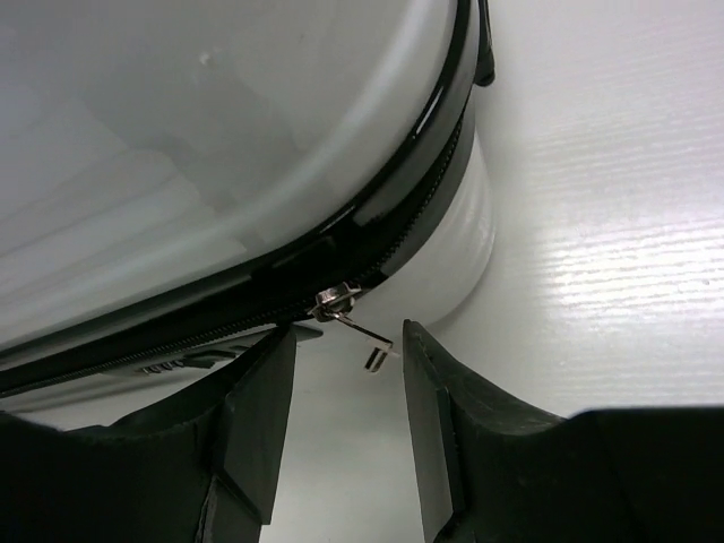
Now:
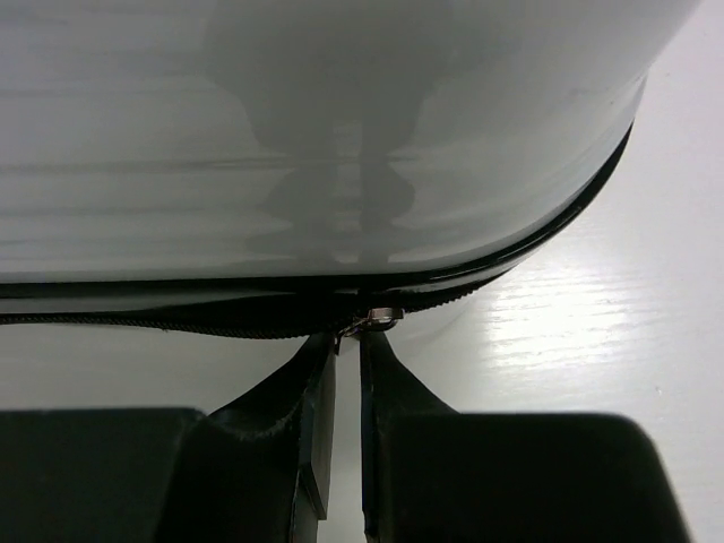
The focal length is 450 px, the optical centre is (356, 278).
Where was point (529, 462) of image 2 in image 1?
on the gripper
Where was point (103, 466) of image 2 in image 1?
on the gripper
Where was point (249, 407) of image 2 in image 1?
on the gripper
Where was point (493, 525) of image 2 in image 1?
on the gripper
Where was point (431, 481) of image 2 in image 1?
on the gripper
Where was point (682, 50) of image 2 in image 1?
out of view
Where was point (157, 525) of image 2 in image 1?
on the gripper
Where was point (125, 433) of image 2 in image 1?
on the gripper
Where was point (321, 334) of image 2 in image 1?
on the gripper
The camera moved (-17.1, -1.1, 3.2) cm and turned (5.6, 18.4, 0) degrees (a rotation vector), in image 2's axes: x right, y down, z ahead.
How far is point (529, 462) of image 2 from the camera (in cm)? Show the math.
In image 1: it moves with the camera, so can't triangulate
Depth by eye ≈ 3.2 cm
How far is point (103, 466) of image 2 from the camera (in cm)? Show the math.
In image 1: it moves with the camera, so can't triangulate
Depth by eye ≈ 3.2 cm
